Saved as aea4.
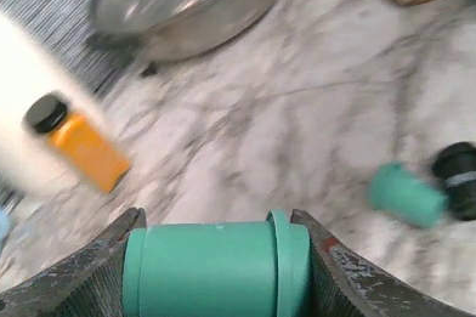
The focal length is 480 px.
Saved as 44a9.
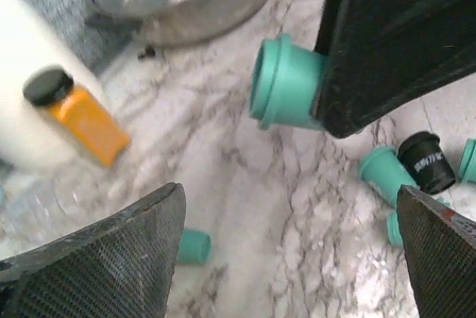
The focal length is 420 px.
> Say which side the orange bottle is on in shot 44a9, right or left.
left
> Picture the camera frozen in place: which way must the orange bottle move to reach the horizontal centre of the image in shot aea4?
right
